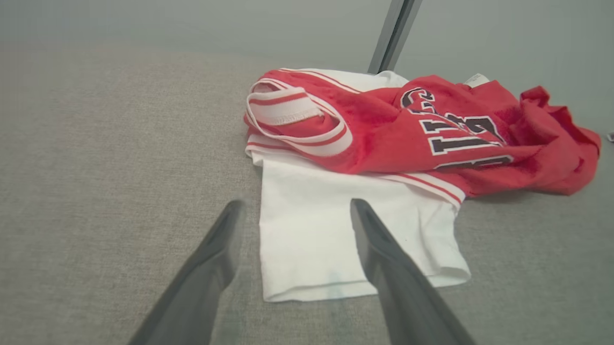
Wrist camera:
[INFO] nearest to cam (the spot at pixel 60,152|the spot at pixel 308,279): the spot at pixel 308,279
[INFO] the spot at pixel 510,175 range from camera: 7.6 inches
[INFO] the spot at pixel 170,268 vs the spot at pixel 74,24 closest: the spot at pixel 170,268
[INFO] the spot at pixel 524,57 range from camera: 27.5 inches
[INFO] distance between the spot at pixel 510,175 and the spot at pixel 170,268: 9.2 inches
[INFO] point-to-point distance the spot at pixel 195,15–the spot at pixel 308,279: 24.5 inches
